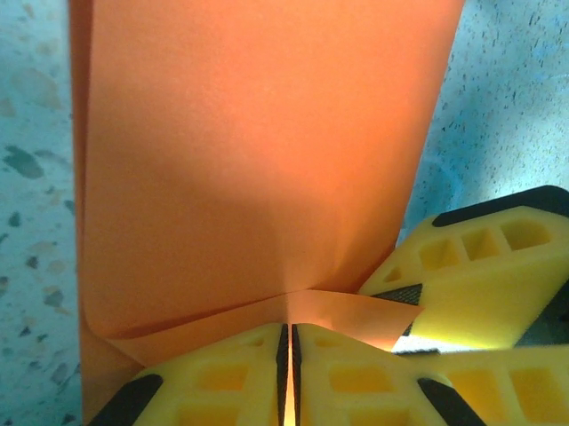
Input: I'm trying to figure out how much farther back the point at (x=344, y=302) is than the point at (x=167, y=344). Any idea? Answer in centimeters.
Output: 3.5 centimetres.
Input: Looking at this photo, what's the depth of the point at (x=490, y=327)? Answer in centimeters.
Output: 11.1 centimetres from the camera.
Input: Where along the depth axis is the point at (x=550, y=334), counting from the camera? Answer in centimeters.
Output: I'd estimate 11.1 centimetres.
